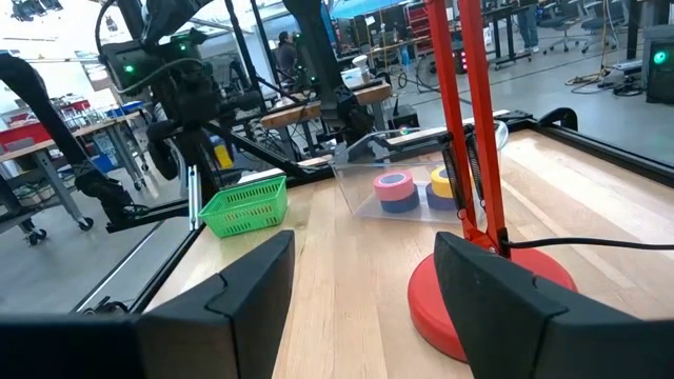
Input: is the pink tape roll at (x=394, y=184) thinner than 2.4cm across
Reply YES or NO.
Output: NO
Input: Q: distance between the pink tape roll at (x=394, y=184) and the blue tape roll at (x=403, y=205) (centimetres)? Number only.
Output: 3.9
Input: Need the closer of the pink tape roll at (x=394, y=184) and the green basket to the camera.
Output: pink tape roll
